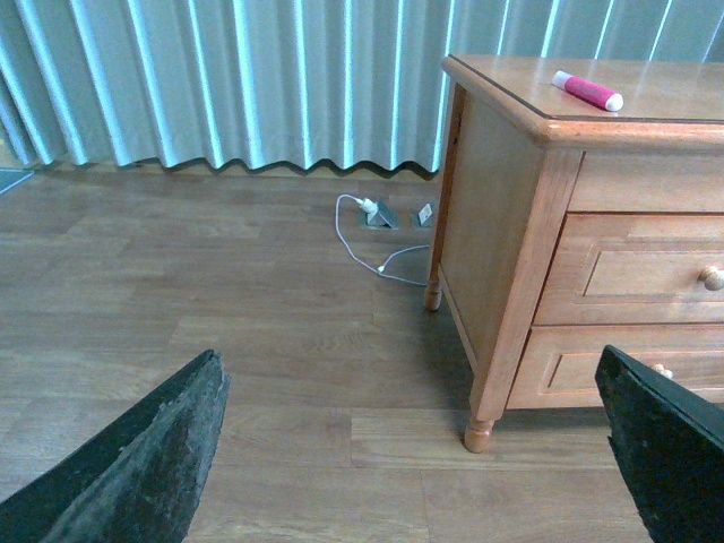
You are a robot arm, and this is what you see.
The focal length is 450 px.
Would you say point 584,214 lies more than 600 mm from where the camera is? No.
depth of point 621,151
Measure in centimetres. About 40.2 cm.
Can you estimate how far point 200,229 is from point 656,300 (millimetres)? About 1081 mm.
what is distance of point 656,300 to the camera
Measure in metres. About 0.517 m.
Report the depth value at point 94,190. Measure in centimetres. About 142.9 cm.
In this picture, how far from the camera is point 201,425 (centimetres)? About 9.0 cm.
